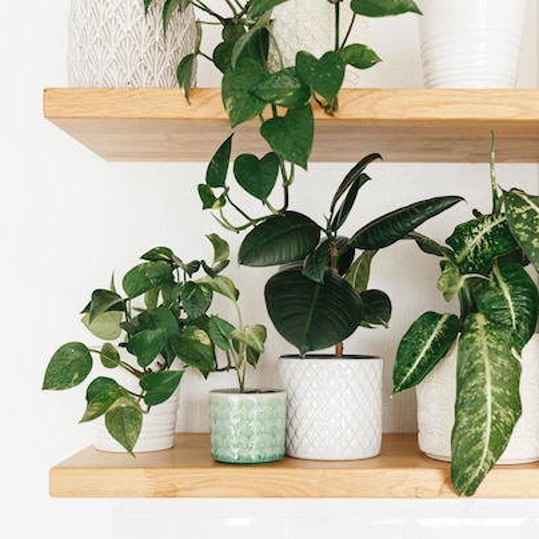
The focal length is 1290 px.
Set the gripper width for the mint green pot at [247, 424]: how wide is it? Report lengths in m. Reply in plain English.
I'd estimate 0.09m.
